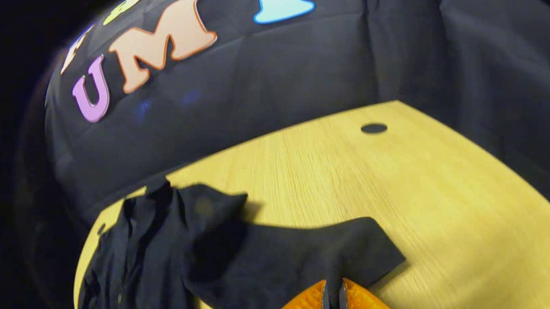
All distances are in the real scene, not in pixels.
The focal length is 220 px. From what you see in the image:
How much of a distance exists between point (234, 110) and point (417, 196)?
0.547 metres

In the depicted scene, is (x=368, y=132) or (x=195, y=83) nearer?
(x=368, y=132)

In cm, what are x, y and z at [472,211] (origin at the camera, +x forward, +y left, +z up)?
(16.2, -21.4, -5.7)

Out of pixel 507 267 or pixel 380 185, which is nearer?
pixel 507 267

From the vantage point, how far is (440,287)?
112 millimetres

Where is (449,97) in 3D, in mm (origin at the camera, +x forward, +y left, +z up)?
(518, -507, 250)

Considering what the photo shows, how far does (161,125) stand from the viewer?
0.668 meters

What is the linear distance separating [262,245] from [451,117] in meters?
0.706

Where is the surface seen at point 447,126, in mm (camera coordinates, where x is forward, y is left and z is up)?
(562, -540, 146)

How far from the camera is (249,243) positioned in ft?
0.782

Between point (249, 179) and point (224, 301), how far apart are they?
0.228m

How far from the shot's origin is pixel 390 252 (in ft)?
0.500

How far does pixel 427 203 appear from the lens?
0.199m

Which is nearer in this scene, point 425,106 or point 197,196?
point 197,196

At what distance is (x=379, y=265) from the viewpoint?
14.6 cm

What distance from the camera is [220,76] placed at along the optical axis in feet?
1.935

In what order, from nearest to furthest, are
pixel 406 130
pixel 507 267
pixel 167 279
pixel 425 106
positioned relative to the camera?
pixel 507 267 < pixel 167 279 < pixel 406 130 < pixel 425 106

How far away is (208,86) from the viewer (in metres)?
0.605

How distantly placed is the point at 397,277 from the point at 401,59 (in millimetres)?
609

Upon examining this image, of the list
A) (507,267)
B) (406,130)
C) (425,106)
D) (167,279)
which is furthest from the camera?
(425,106)

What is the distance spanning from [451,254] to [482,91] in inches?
23.81

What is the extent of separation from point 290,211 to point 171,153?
1.963 feet

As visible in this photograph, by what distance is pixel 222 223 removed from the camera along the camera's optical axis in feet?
0.839
